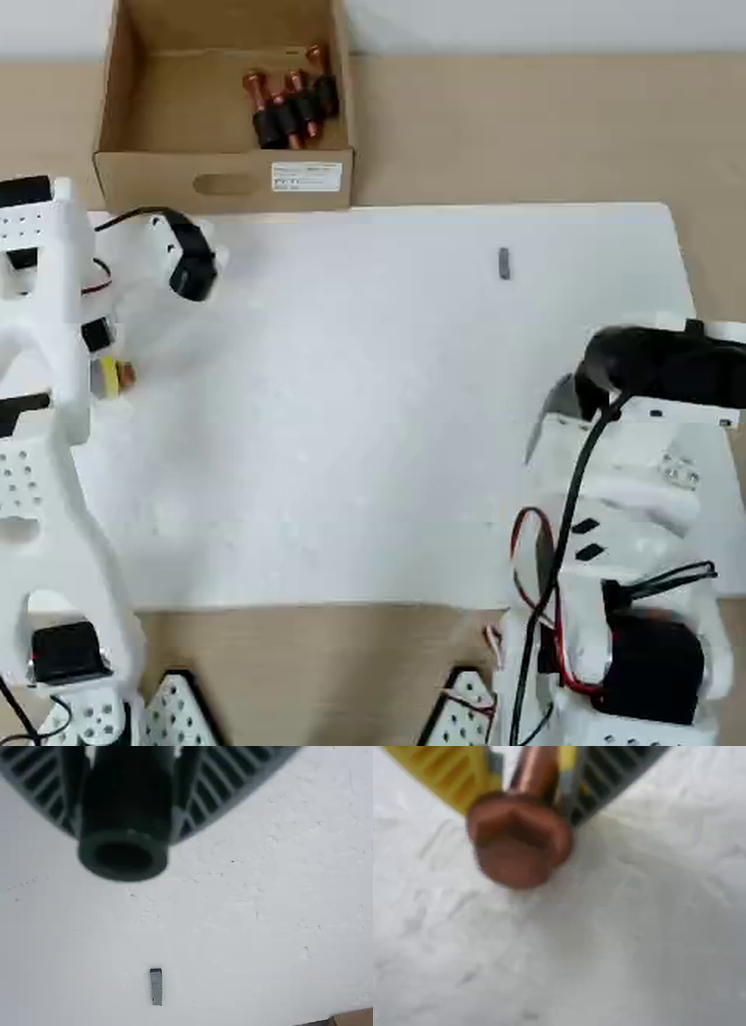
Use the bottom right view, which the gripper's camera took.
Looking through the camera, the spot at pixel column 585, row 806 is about 3.4 inches away.
